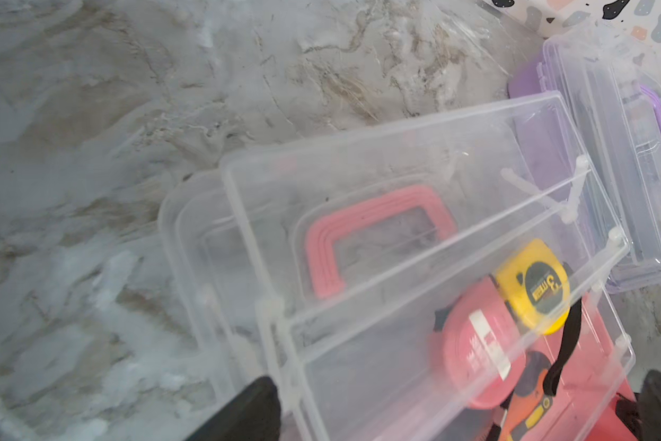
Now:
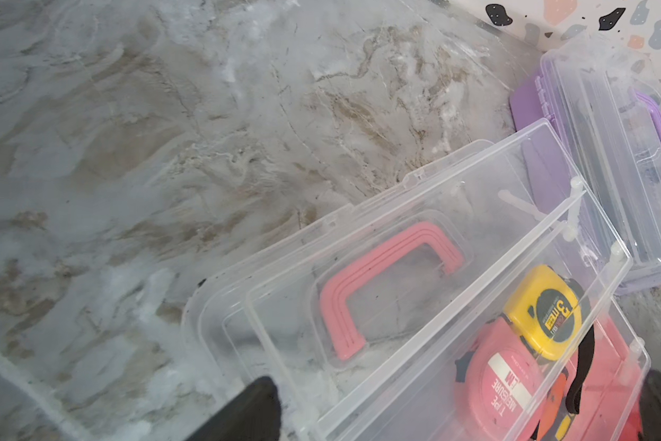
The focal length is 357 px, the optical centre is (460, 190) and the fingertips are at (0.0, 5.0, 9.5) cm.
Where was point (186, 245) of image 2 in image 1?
[152, 226]
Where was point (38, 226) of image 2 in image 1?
out of view
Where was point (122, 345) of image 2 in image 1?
[74, 335]
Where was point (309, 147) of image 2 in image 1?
[294, 125]
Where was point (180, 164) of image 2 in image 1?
[147, 135]
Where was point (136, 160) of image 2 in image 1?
[96, 128]
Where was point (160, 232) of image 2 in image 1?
[123, 210]
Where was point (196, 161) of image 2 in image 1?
[166, 133]
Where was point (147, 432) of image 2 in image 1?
[102, 432]
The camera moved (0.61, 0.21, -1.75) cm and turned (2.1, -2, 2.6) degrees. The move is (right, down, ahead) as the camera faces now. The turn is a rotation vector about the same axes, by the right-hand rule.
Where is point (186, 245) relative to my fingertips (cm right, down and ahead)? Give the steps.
Same point in image 1: (152, 226)
Lens distortion: small
Without the rotation = (152, 226) rotated by (-2.1, 2, -2.6) degrees = (174, 251)
Parallax in x = 174 - 186 = -12 px
Pixels from centre = 174 - 460 = -286 px
Depth = (focal length · move right - pixels from centre · move ahead) / parallax = (357 · 0.61 - (-286) · (-1.75)) / (-12) = (217.77 - 500.5) / (-12) = -282.73 / (-12) = 23.6 cm
Right of the camera ≈ -18.2 cm
Down from the camera ≈ 3.4 cm
Offset = (right, down, depth) - fingertips = (-18.2, 3.4, 23.6) - (0.0, 5.0, 9.5) = (-18.2, -1.6, 14.1) cm
Between the fingers? no
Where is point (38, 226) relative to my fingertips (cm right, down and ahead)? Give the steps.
Same point in image 1: out of view, so can't triangulate
Depth ≈ 20.1 cm
Right of the camera = (x - centre x) · depth / focal length = (38 - 460) · 20.1 / 357 = -23.8 cm
Down from the camera = (y - centre y) · depth / focal length = (226 - 190) · 20.1 / 357 = 2.0 cm
Offset = (right, down, depth) - fingertips = (-23.8, 2.0, 20.1) - (0.0, 5.0, 9.5) = (-23.8, -3.0, 10.6) cm
Between the fingers? no
